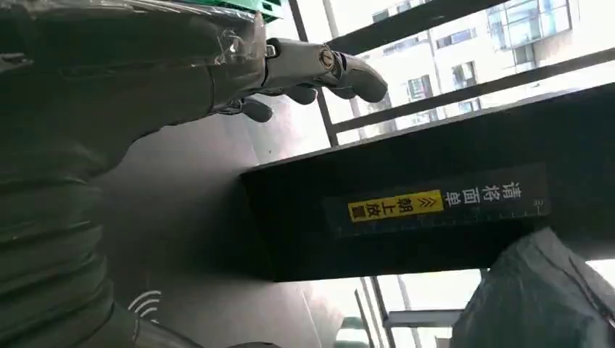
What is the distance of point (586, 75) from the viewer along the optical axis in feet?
5.79

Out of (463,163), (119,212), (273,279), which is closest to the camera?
(119,212)

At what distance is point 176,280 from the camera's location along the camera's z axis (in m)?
0.24

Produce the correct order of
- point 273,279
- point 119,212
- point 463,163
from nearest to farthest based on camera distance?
point 119,212 < point 463,163 < point 273,279

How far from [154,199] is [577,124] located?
34.2cm

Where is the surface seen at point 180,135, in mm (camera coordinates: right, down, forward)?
(-120, -36, 280)

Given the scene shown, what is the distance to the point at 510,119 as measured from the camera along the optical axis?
265 mm

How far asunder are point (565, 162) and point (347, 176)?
0.622ft

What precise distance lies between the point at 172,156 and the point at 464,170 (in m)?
0.26

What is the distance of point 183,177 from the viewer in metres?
0.27

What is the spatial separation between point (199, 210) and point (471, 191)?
0.25 metres

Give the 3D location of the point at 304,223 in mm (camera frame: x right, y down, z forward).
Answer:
(-9, 56, 360)

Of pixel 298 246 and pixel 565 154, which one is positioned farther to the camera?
pixel 298 246

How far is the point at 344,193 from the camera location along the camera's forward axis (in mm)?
333

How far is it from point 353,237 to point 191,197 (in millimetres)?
173

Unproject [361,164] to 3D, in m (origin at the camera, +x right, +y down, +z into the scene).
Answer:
(0.050, -0.011, 0.320)

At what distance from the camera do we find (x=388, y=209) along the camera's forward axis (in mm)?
320

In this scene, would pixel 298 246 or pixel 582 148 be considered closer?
pixel 582 148

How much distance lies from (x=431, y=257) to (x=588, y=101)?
0.19 m

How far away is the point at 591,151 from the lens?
0.820 feet

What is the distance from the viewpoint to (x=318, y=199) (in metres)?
0.35

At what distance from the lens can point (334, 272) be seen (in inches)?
14.27
